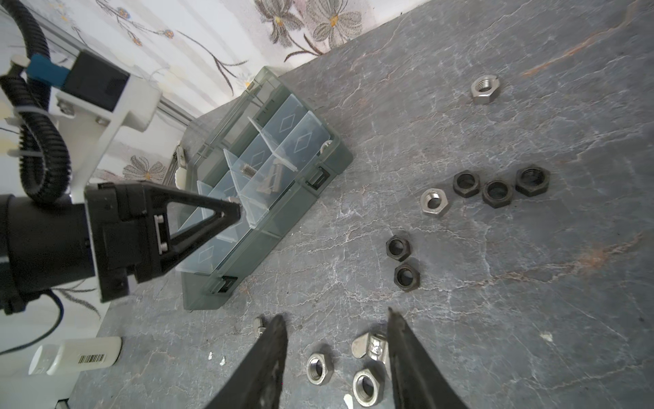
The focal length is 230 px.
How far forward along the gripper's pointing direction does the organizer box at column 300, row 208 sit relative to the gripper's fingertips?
Approx. 0.204 metres
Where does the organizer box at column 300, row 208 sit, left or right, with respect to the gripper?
Left
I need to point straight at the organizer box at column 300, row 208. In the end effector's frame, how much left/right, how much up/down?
Left 0.042 metres / down 0.063 metres
